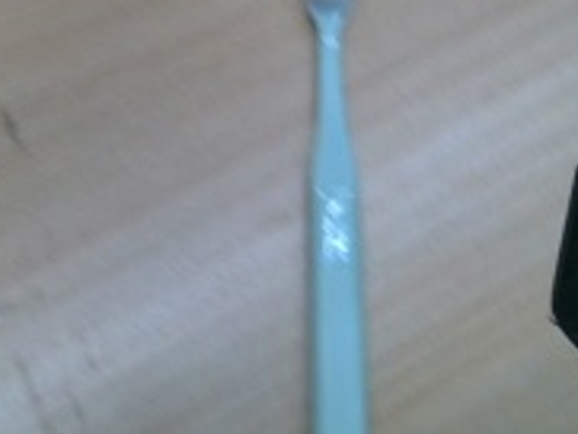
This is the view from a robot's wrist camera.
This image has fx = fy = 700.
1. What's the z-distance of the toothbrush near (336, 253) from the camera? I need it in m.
0.180 metres, roughly.
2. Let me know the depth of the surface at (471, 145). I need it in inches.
It's 7.7 inches away.
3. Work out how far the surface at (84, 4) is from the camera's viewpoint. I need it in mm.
Somewhere near 202 millimetres.
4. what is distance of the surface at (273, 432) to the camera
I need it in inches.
Depth: 6.6 inches.
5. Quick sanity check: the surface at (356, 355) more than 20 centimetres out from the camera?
No.
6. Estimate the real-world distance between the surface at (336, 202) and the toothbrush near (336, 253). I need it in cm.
Around 1.4 centimetres, point to point.
